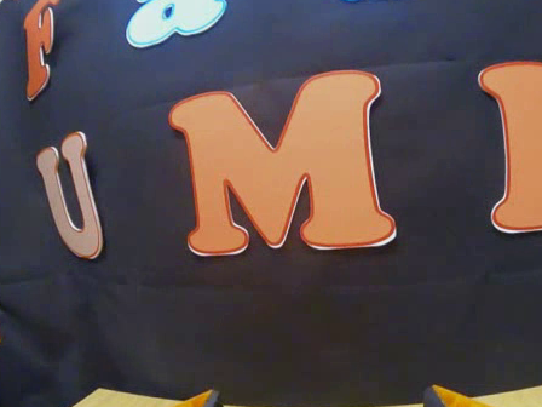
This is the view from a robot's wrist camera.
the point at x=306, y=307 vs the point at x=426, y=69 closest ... The point at x=426, y=69
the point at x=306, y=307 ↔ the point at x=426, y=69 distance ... 481 mm
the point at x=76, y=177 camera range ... 726 mm
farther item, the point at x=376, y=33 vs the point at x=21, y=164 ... The point at x=21, y=164
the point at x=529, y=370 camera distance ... 527 mm
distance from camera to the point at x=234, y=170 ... 634 mm
